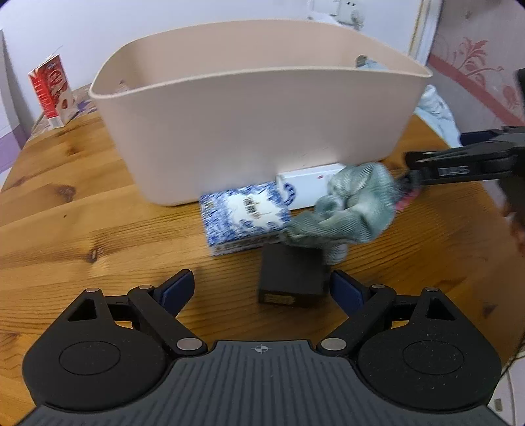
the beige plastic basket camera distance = 12.6 cm
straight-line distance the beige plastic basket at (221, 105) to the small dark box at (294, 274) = 10.6 cm
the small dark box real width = 4.0 cm
